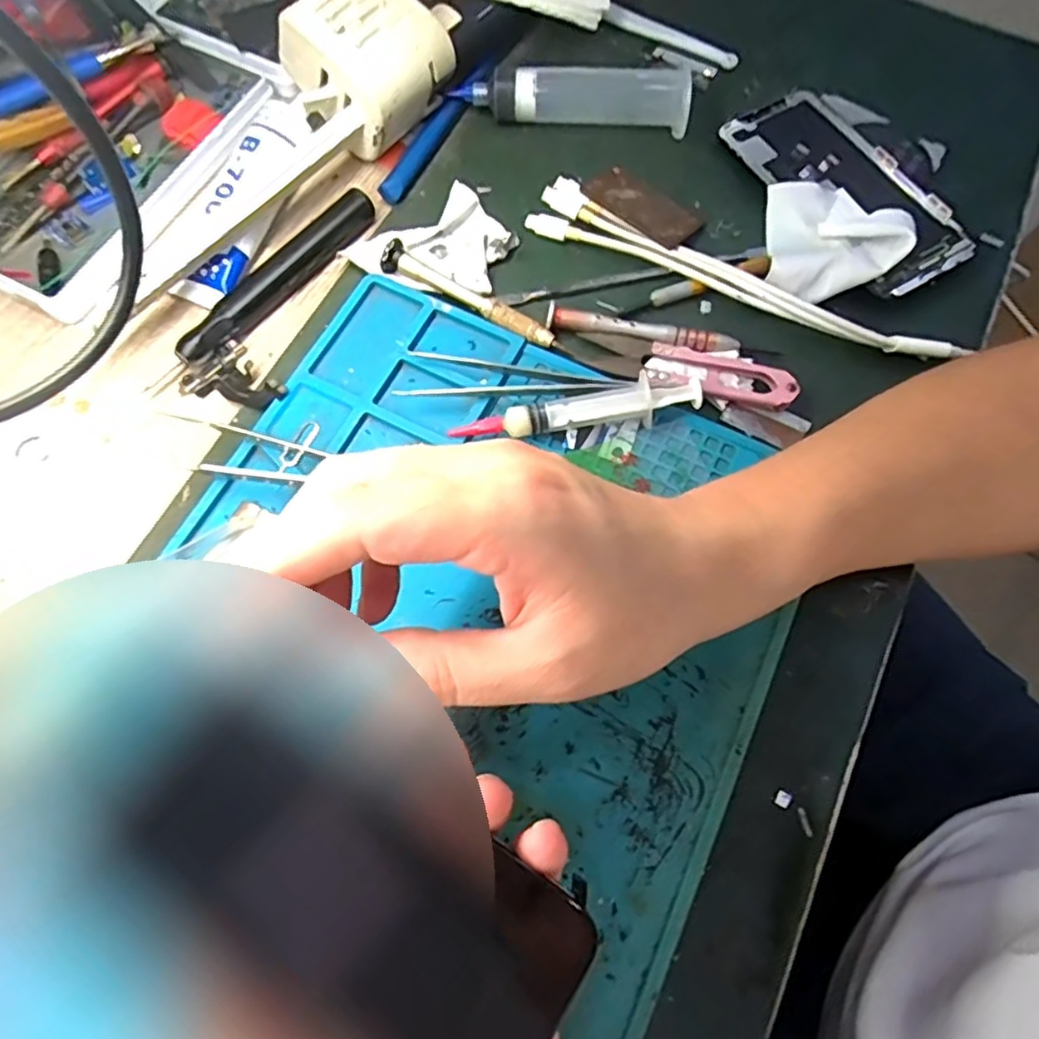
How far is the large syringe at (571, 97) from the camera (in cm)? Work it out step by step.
Opposite edges: (456, 90), (690, 114)
True span parallel to the image plane ≈ 12.9 cm
Span in pixels = √((690 - 456)² + (114 - 90)²) = 235 px
Focal length ≈ 640 px
Depth = focal length · true span / span in pixels = 640 · 12.9 / 235 = 35.1 cm
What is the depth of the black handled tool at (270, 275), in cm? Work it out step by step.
Opposite edges: (181, 362), (369, 197)
True span parallel to the image plane ≈ 12.4 cm
Span in pixels = √((369 - 181)² + (362 - 197)²) = 250 px
Depth = focal length · true span / span in pixels = 640 · 12.4 / 250 = 31.7 cm
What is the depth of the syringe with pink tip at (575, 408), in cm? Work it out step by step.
Opposite edges: (455, 438), (698, 380)
True span parallel to the image plane ≈ 11.3 cm
Span in pixels = √((698 - 455)² + (438 - 380)²) = 250 px
Depth = focal length · true span / span in pixels = 640 · 11.3 / 250 = 28.9 cm
